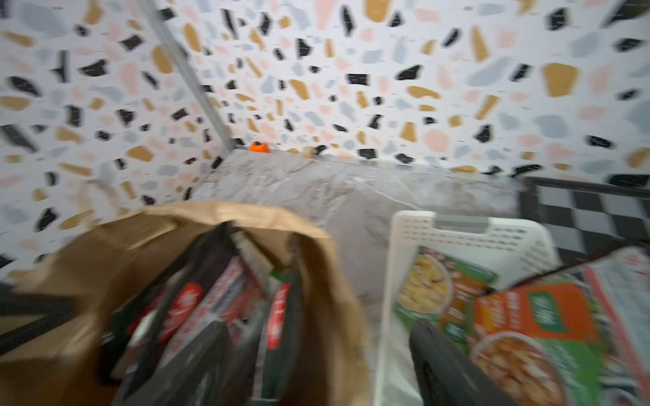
Is the white basket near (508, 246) left or right of the gripper, and by how much?
(a) 31 cm to the right (b) 31 cm to the left
-> a
Is the bag near (111, 261) left or right of the gripper, and by how much?
(a) 19 cm to the left (b) 19 cm to the right
-> a
